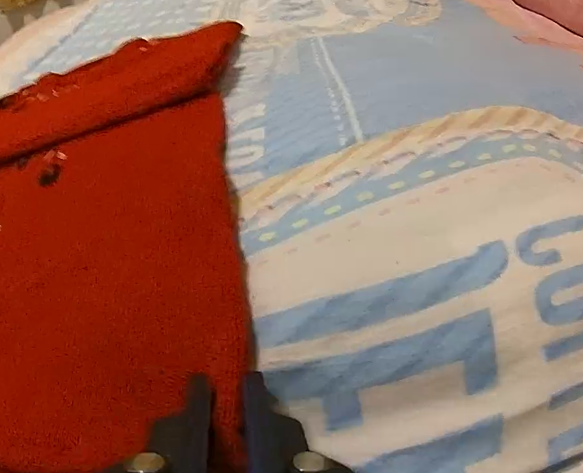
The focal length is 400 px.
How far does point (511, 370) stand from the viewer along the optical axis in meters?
0.099

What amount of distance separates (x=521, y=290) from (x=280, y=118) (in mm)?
171

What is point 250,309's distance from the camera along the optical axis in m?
0.142

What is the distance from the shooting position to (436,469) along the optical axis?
0.093 metres

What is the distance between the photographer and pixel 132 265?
0.170 m

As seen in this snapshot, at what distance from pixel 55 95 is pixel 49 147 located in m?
0.165

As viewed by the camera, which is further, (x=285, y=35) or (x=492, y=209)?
(x=285, y=35)

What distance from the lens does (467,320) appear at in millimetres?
111

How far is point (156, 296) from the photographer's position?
0.152 m

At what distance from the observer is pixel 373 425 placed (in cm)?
10.5

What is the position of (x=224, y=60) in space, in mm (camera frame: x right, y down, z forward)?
(-54, -161, 332)

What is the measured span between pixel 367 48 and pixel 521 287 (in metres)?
0.288

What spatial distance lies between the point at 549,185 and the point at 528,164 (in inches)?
0.61

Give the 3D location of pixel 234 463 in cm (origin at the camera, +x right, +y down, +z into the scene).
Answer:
(-1.4, 6.5, 9.9)

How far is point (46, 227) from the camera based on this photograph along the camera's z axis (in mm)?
220

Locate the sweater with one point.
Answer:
(88,290)

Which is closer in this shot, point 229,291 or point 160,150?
point 229,291

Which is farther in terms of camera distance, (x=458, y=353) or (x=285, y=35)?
(x=285, y=35)
